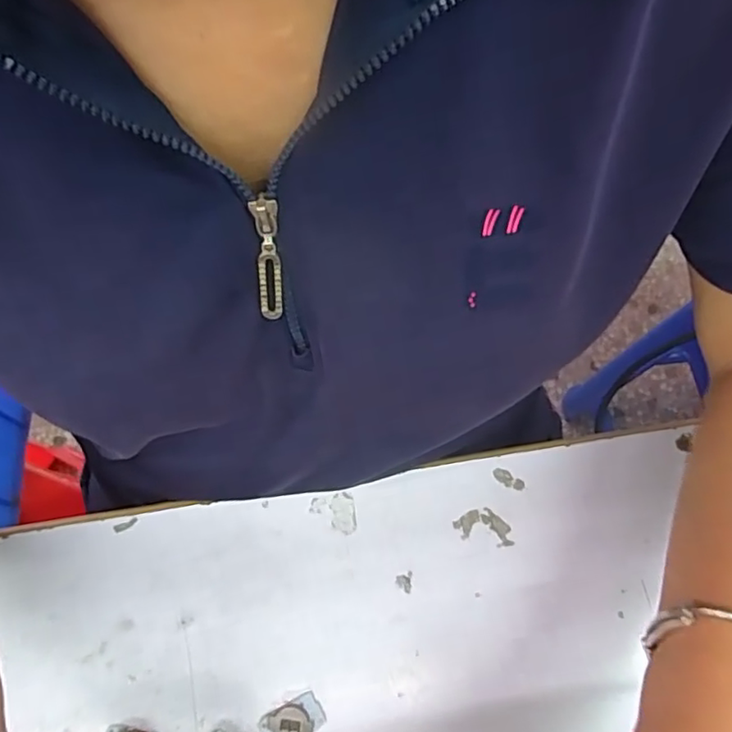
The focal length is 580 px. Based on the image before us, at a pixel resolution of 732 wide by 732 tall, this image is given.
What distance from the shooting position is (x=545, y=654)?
10.89 inches

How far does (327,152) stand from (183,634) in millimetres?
243

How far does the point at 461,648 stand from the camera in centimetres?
28.0

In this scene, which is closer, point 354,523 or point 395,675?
point 395,675

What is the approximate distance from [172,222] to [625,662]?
0.936ft

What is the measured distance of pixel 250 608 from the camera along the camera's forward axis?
293mm

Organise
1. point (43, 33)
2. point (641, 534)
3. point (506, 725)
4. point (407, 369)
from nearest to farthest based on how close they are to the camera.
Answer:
point (43, 33) < point (407, 369) < point (506, 725) < point (641, 534)

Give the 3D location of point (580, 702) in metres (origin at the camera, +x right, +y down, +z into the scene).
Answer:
(0.107, 0.167, 0.265)

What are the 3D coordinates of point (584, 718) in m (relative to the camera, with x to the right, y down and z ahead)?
(0.108, 0.173, 0.261)

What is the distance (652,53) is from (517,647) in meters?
0.257

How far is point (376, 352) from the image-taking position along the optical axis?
22.7 cm

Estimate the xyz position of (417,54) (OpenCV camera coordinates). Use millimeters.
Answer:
(15, -85, 170)

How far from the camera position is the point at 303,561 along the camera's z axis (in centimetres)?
30.3

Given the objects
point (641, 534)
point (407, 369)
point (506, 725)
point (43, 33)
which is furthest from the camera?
point (641, 534)

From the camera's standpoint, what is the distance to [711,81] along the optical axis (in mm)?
166

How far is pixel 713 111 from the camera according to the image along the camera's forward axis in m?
0.172

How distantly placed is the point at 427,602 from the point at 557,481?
3.89 inches

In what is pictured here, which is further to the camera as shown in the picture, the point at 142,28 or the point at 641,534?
the point at 641,534

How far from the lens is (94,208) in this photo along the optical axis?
0.645 feet

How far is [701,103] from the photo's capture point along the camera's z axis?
0.170 m

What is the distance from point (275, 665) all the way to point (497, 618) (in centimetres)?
11.7

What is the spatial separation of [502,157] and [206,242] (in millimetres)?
101

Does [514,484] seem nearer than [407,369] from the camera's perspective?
No
